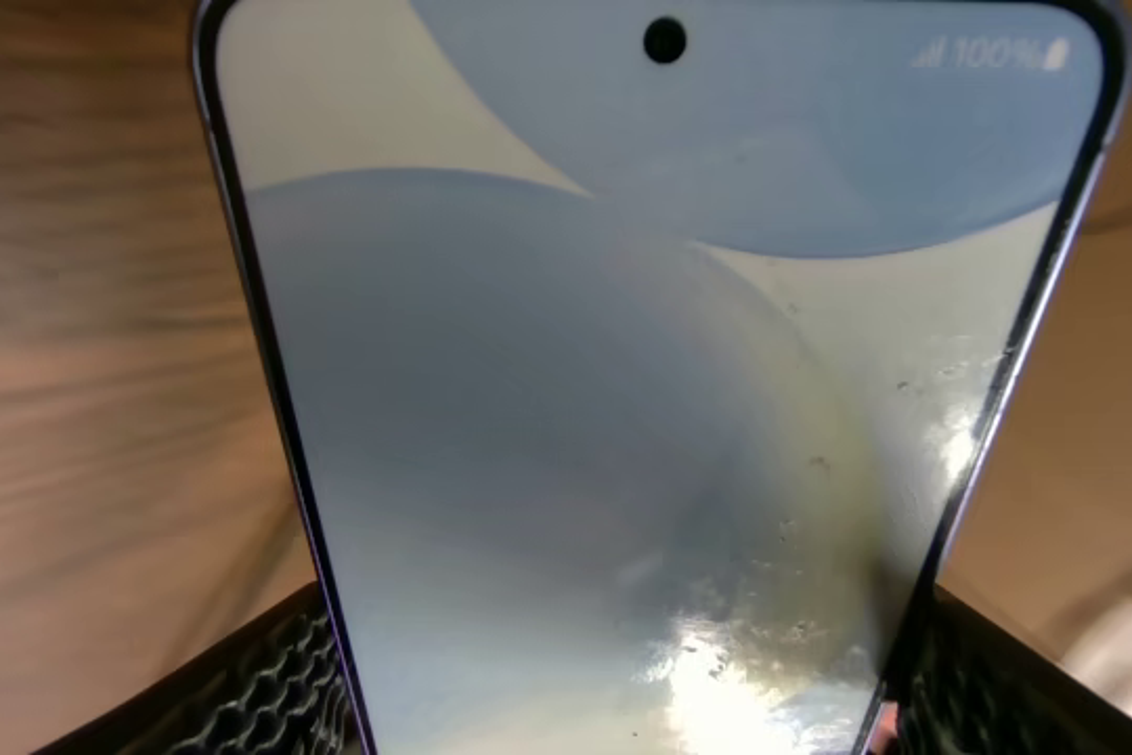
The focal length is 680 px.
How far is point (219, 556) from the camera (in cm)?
20.9
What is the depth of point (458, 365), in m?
0.069
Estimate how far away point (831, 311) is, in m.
0.066
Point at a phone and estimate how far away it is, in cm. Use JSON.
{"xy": [652, 233], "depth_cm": 6.3}
